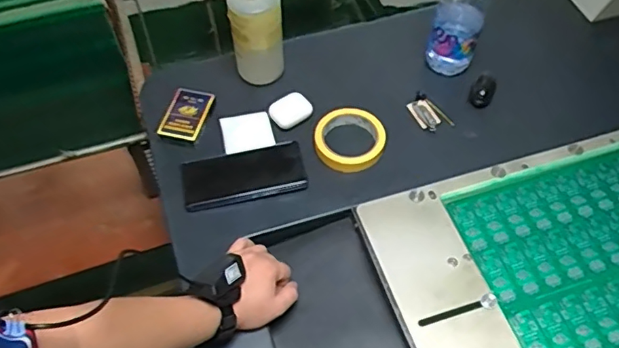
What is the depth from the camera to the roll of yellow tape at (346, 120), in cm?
76.4
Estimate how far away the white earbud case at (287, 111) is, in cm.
78.5
